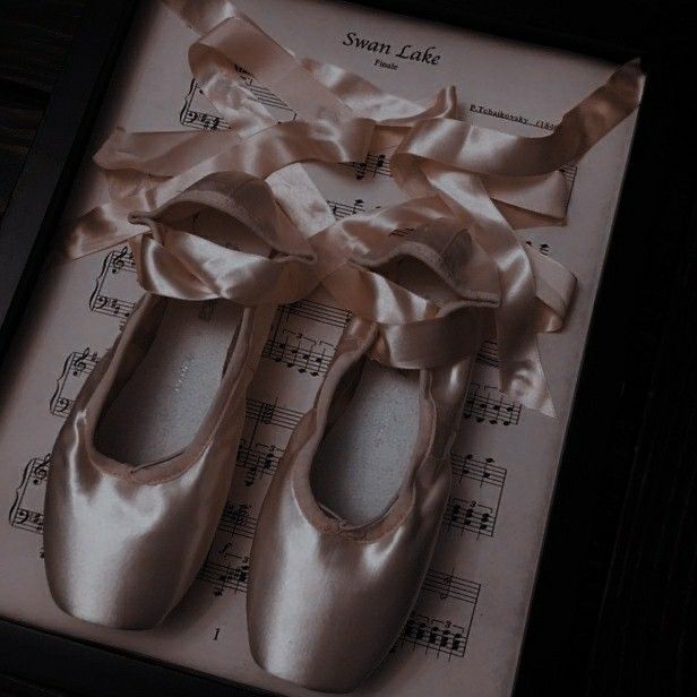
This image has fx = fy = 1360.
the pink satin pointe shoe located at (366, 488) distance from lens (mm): 656
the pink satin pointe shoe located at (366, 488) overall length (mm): 225
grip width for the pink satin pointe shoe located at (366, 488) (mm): 78
